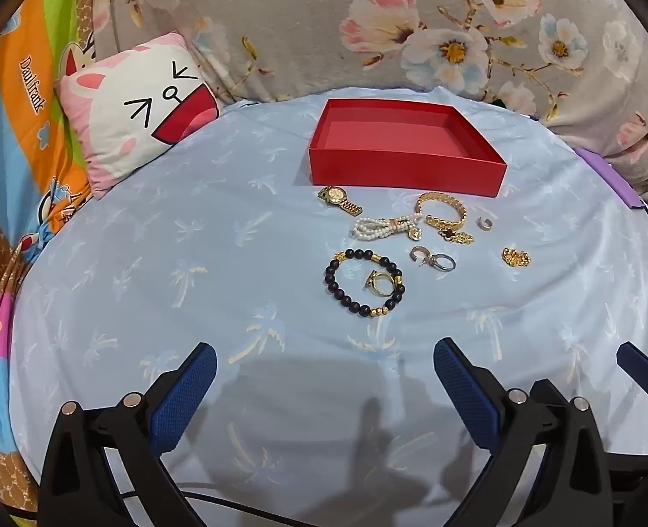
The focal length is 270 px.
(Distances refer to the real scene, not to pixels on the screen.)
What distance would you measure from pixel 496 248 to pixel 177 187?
16.62 inches

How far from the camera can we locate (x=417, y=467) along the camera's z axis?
4.56 inches

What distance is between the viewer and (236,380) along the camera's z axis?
162 millimetres

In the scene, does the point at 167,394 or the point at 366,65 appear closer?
the point at 167,394

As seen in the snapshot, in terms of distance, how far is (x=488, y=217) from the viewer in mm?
259

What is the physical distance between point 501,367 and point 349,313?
12.3cm

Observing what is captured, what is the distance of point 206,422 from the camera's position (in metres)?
0.142

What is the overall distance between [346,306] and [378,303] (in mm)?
24

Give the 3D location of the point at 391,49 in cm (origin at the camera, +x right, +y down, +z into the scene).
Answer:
(15.4, -48.6, 44.6)

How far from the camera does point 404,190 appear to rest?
0.973 feet

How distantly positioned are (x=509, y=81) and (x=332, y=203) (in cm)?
61.9

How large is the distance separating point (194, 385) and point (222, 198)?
0.269m

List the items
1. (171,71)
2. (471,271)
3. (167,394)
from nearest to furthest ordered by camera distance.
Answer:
(167,394)
(471,271)
(171,71)

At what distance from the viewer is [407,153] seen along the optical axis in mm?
265

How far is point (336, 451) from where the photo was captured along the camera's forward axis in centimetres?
12.9

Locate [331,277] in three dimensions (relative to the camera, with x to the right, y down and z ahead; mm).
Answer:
(6, 11, 212)

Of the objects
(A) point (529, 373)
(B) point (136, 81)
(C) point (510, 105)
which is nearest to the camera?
(A) point (529, 373)

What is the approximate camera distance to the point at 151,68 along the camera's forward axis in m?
0.362

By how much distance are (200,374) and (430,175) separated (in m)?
0.295

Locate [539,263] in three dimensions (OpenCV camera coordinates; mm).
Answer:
(223, 0, 208)

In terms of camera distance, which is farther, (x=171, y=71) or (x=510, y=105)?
(x=510, y=105)

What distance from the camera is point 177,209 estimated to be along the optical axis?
305mm

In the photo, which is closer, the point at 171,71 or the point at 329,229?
the point at 329,229
